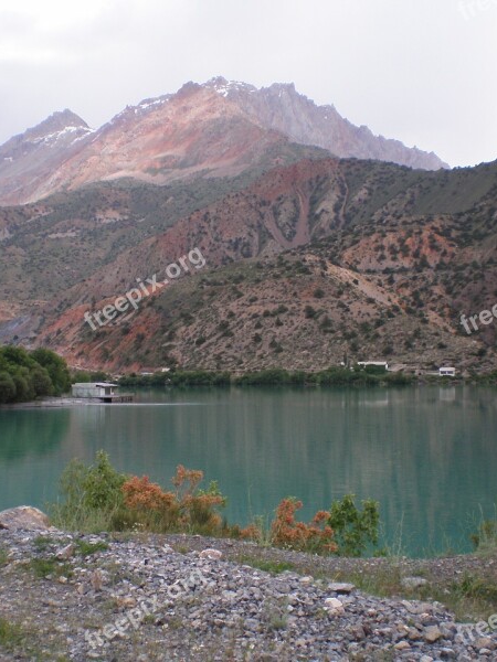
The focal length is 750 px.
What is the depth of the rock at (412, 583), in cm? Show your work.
Edge pixels: (401, 584), (427, 582)
Real span ≈ 29.6 cm
Span in the image = √((427 − 401)² + (584 − 582)²) = 26 px
Distance = focal length × real span / span in the image = 750 × 29.6 / 26 = 853.8 cm
